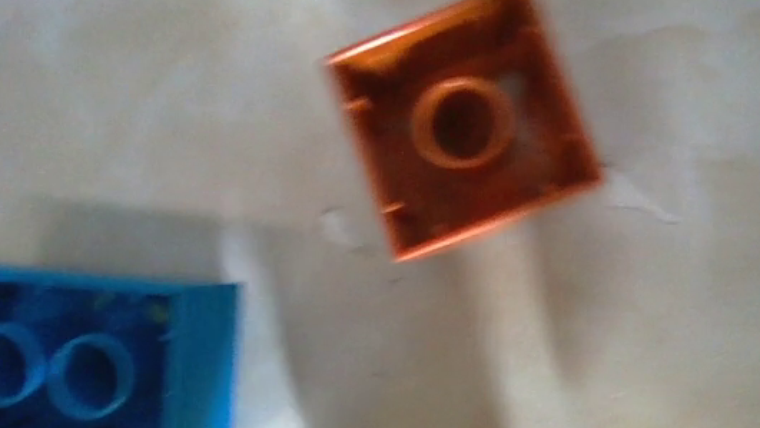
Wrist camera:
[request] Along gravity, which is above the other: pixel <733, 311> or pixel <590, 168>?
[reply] pixel <590, 168>
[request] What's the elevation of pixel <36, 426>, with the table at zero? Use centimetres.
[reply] 1.7
